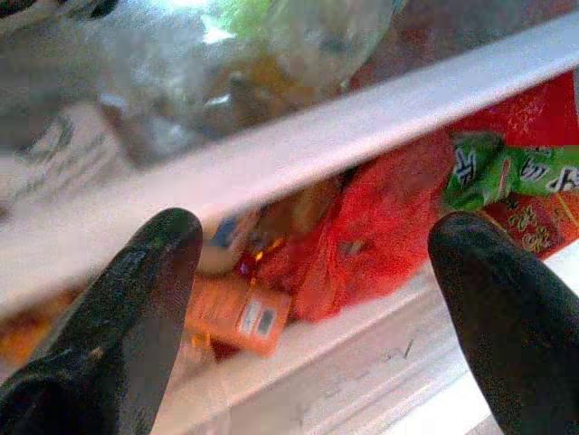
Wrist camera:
Q1. I want to know how far the red plastic bag seen at (366, 248) is from the camera. [centimetres] No need to be exact. Number only.
A1. 29

Q2. I want to know how far the barcode seen at (266, 322) is from the camera. [centimetres] No need to be exact. Number only.
A2. 29

Q3. How wide is the red plastic bag seen at (366, 248), for grasping purposes, in centimetres? No need to be exact. Number only.
A3. 8

Q4. how long is the thing, the red plastic bag seen at (366, 248)
[centimetres] No need to be exact. Number only.
A4. 18

